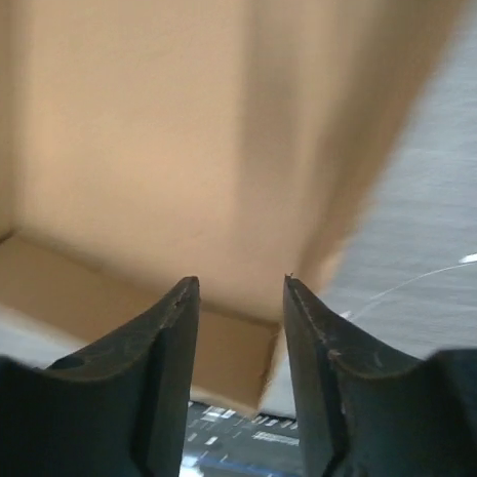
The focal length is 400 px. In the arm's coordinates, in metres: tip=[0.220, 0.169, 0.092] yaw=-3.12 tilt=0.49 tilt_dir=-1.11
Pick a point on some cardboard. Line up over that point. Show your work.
Cardboard: pixel (154, 135)
Going straight down, the gripper lands at: (272, 207)
Error right in the image ≈ -0.064 m
Error up in the image ≈ 0.036 m
Image right, in the arm's axes = (cos(yaw), sin(yaw)) = (cos(-3.12), sin(-3.12)) = (-1.000, -0.022)
Image up, in the arm's axes = (-sin(yaw), cos(yaw)) = (0.022, -1.000)
Move = error right × image right + error up × image up = -0.064 × (-1.000, -0.022) + 0.036 × (0.022, -1.000) = (0.065, -0.035) m
Goal = tip + move = (0.220, 0.169) + (0.065, -0.035) = (0.285, 0.134) m
Length of the move = √(0.065² + (-0.035)²) = 0.074 m
Lined up already (within 0.02 m)? 0.074 ≥ 0.02, so no
